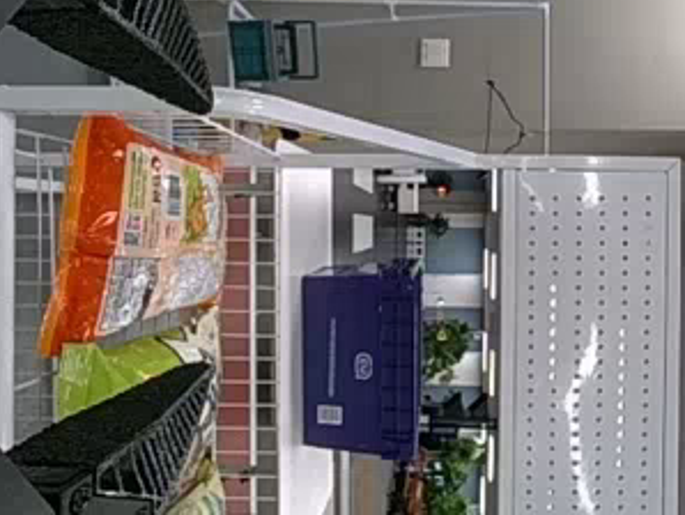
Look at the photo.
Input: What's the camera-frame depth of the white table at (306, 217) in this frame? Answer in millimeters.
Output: 1478 millimeters
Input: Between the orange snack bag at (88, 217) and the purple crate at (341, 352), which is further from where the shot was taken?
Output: The purple crate
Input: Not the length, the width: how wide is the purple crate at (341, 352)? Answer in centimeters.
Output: 34.7 centimeters
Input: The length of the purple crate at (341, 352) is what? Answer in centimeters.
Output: 51.9 centimeters
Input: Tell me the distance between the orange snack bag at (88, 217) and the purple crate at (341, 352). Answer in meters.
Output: 1.149 meters
